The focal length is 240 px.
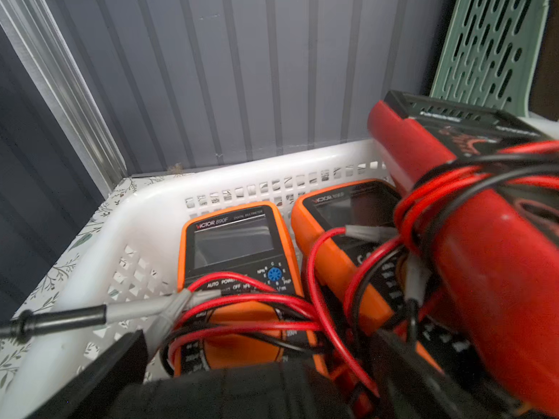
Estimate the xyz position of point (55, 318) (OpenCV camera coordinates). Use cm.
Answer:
(-10.4, 4.7, 10.1)

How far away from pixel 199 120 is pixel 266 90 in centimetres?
12.4

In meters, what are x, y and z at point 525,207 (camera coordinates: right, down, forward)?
(0.083, -0.001, 0.092)

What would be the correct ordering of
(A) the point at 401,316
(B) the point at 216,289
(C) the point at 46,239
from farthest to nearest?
(C) the point at 46,239 > (B) the point at 216,289 > (A) the point at 401,316

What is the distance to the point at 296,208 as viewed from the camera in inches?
6.76

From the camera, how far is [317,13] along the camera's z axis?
32.9 centimetres

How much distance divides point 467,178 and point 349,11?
0.331 meters

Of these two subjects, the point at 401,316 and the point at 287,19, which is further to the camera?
the point at 287,19

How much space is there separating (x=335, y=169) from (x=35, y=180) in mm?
403

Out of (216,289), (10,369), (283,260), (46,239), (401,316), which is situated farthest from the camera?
(46,239)

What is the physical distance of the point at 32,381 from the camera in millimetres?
86

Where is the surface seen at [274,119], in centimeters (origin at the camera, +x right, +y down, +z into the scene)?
(-1.0, -14.4, 41.1)

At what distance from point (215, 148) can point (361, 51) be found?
0.270 meters

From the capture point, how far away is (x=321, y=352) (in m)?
0.118

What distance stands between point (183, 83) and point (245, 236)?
0.310 metres

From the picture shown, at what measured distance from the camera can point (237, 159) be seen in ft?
1.471

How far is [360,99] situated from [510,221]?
0.362m

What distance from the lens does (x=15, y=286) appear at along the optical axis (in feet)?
0.879

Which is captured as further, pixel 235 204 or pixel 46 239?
pixel 46 239

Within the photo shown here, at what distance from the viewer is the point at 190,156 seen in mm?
440

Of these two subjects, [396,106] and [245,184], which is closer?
[396,106]

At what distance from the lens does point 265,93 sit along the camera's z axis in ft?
1.264

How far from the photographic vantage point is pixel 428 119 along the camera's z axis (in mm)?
152
